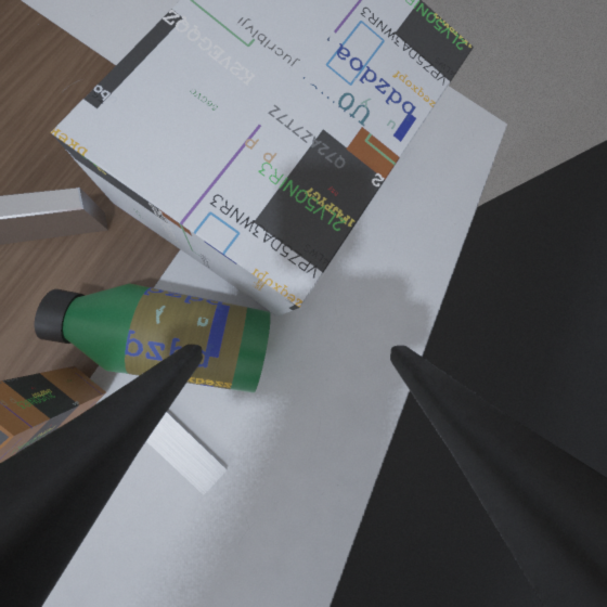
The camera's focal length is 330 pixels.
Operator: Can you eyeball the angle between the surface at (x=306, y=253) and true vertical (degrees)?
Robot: 90
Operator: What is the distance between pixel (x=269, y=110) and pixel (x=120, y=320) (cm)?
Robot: 13
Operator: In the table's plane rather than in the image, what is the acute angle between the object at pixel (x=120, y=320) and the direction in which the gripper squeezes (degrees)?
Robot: 10
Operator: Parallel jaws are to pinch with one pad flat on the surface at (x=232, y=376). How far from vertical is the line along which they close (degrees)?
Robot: 39
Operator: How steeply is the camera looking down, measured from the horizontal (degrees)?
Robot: 76
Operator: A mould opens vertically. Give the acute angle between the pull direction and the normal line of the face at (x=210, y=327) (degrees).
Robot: 20
